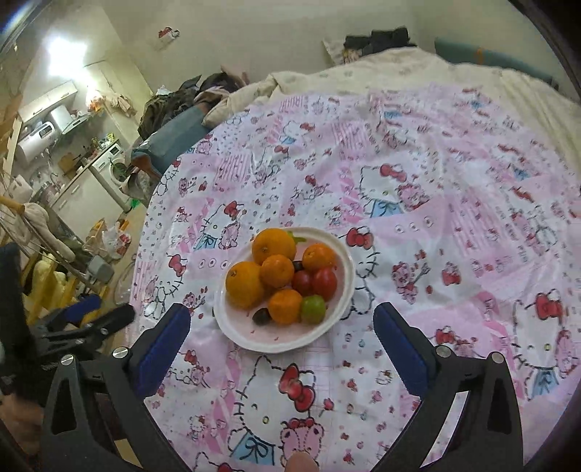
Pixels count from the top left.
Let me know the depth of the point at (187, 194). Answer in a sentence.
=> The camera sees the point at (187, 194) at a depth of 54.3 cm.
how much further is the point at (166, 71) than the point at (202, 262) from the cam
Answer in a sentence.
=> The point at (166, 71) is farther from the camera than the point at (202, 262) by 74.3 cm.
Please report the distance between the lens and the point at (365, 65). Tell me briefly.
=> The point at (365, 65) is at a depth of 87.3 cm.
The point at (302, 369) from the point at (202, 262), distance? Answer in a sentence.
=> The segment joining the point at (302, 369) and the point at (202, 262) has a length of 25.2 cm.
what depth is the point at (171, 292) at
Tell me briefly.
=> The camera depth at the point at (171, 292) is 35.7 cm.
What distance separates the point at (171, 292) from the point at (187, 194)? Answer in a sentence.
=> The distance of the point at (171, 292) from the point at (187, 194) is about 28.6 cm.
